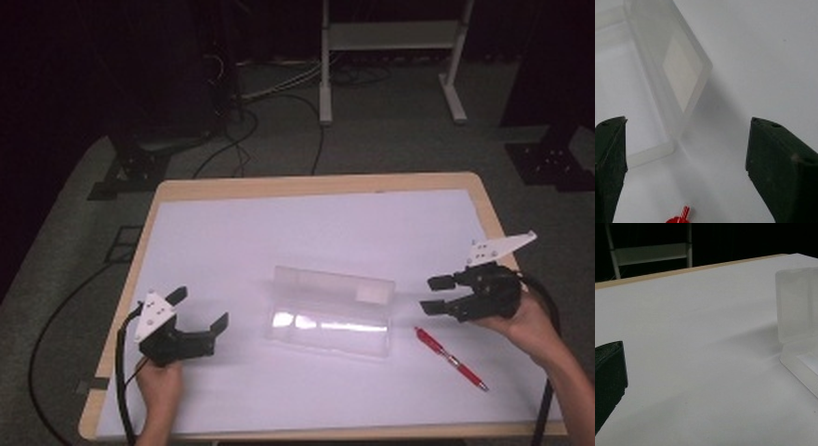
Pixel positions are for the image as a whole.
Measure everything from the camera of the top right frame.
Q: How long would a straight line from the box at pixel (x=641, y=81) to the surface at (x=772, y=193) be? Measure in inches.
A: 7.8 in
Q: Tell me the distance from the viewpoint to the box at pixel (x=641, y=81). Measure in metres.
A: I'd say 0.259 m.
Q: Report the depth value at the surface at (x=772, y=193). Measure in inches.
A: That's 3.5 in.
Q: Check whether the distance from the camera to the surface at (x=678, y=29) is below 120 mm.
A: no
